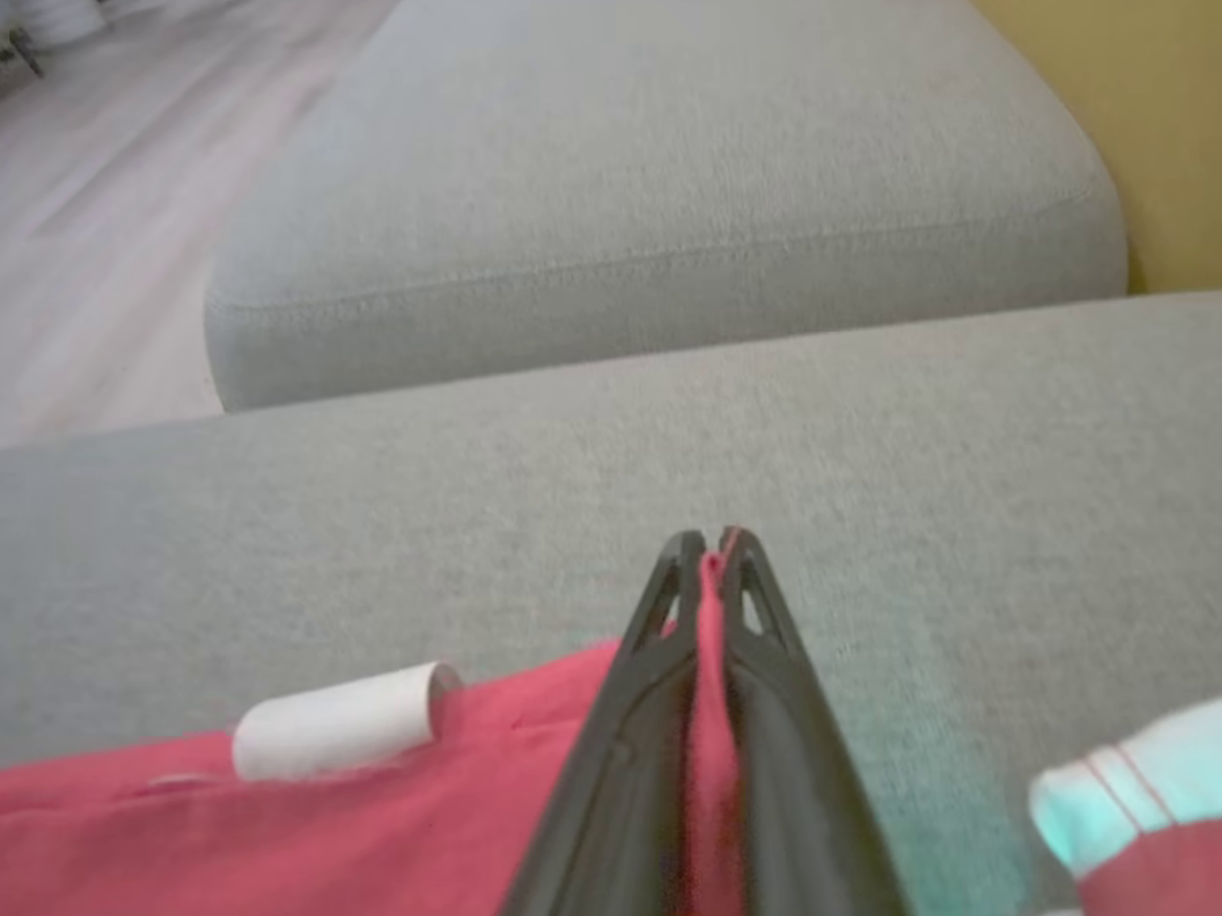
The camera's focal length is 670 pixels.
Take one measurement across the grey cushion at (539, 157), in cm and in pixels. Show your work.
Actual size ≈ 49.5 cm
Edge pixels: (250, 195), (1049, 92)
Size in pixels = √((1049 - 250)² + (195 - 92)²) = 806 px
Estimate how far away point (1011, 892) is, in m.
0.116
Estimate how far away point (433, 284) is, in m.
0.354
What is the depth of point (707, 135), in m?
0.369
